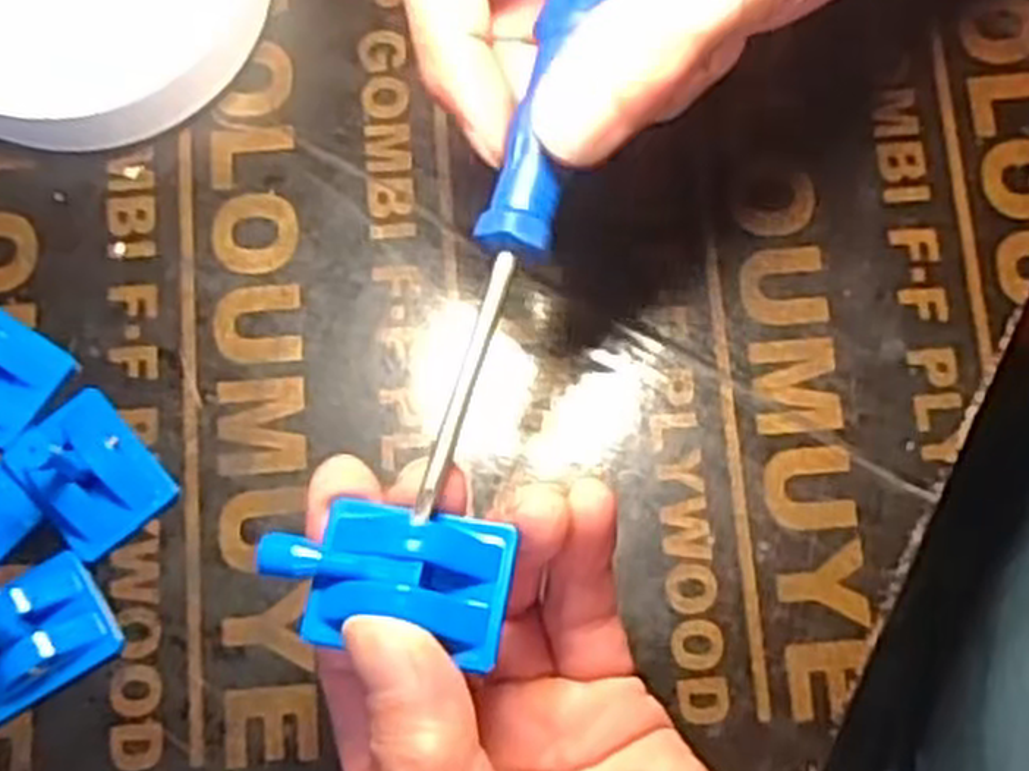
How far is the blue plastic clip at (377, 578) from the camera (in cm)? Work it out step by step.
Opposite edges: (256, 555), (509, 599)
Actual span ≈ 5.7 cm
Apparent span = √((509 − 256)² + (599 − 555)²) = 257 px
Focal length ≈ 1140 px
Distance from the camera = focal length × actual span / apparent span = 1140 × 5.7 / 257 = 25.3 cm
